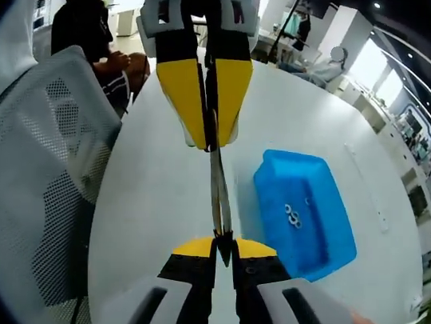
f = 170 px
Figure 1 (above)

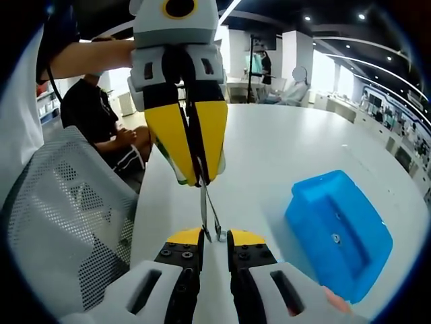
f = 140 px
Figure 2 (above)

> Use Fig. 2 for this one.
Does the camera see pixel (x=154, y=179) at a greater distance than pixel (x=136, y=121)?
no
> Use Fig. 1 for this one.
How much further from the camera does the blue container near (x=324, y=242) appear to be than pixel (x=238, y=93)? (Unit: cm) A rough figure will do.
12
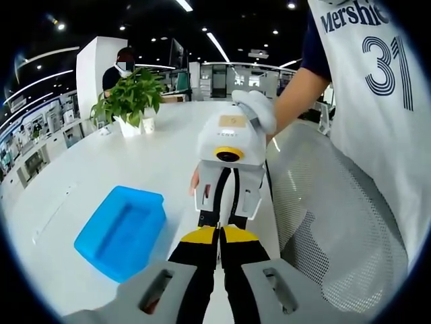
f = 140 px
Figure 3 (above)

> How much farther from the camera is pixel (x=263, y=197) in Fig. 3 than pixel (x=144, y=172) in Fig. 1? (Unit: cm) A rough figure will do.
9
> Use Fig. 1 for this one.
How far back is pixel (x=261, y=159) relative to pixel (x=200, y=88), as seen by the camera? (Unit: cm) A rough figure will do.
19
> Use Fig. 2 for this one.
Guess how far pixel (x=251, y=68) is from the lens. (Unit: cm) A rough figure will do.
150
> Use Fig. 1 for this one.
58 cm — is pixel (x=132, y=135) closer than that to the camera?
yes
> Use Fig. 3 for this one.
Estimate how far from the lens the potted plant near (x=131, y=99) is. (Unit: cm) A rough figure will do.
44
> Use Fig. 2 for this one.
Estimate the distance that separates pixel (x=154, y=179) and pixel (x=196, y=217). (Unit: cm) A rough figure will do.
11
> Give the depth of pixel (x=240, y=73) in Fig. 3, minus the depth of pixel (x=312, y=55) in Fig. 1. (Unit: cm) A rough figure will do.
265
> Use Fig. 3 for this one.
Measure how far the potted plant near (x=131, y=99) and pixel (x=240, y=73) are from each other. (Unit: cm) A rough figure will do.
590
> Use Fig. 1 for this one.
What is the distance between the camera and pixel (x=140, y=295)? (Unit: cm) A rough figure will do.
4
